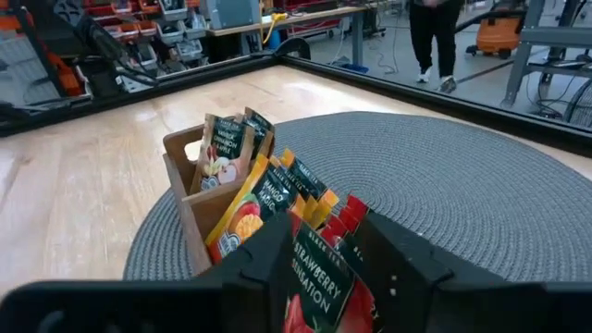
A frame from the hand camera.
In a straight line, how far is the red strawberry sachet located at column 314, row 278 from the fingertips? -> The distance from the fingertips to the red strawberry sachet located at column 314, row 278 is 1.0 inches.
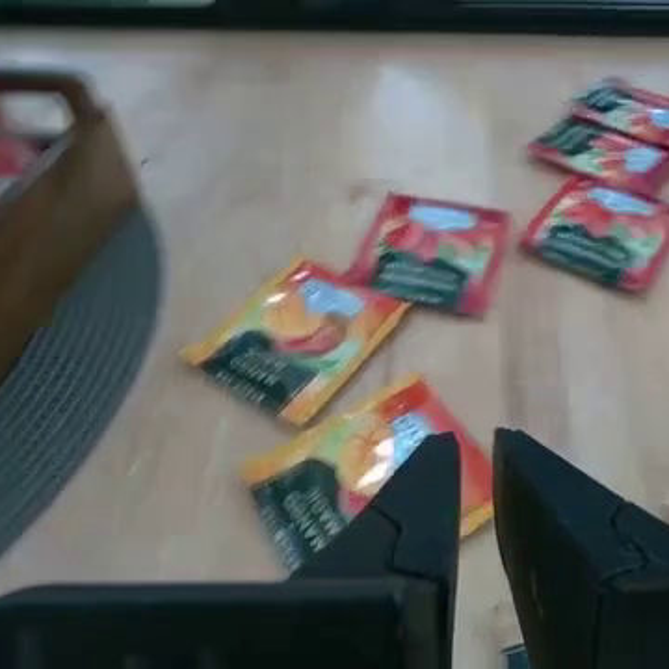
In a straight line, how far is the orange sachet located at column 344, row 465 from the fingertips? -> The distance from the fingertips to the orange sachet located at column 344, row 465 is 4.3 inches.
